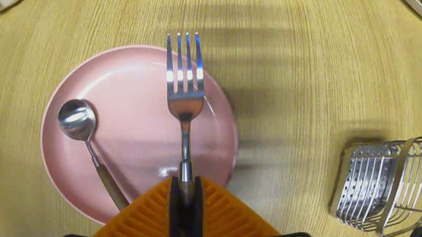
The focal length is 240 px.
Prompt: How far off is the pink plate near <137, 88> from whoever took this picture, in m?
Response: 0.240

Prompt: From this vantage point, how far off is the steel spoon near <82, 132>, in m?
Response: 0.226

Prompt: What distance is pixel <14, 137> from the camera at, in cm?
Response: 24.4

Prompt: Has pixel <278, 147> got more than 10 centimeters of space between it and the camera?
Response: Yes

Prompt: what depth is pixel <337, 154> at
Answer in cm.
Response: 23.8

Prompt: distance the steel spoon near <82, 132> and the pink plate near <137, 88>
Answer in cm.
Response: 8.0

